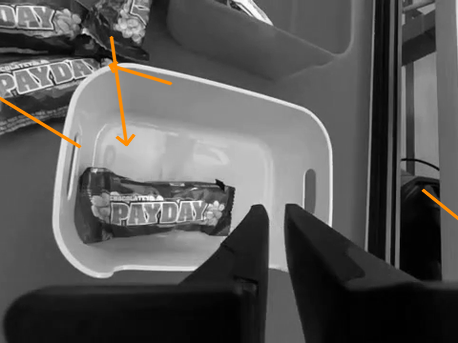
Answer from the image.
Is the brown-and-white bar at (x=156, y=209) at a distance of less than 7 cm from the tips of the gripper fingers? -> No.
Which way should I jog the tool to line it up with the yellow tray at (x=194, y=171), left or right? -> Left.
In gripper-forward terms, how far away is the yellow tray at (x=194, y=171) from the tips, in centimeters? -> 11.1 cm.
